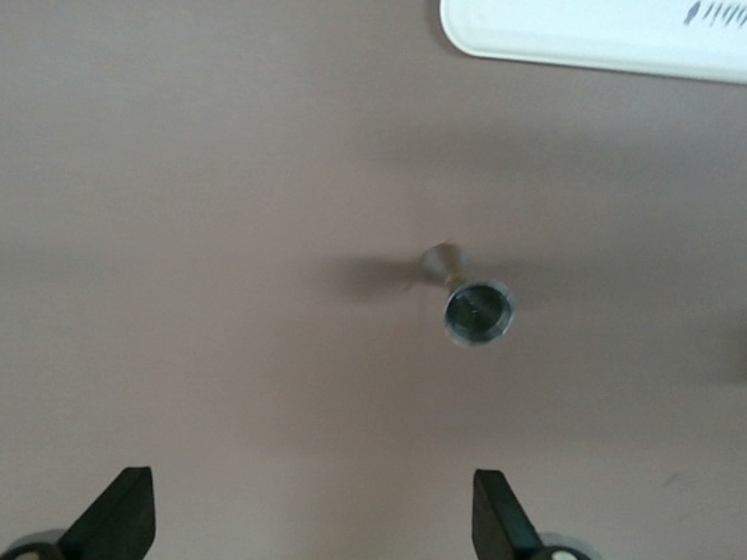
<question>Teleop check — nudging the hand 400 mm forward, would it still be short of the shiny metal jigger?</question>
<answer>No.</answer>
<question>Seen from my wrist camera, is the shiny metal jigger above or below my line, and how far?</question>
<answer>Up 37 mm.</answer>
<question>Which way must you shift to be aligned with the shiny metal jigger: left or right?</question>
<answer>Right.</answer>
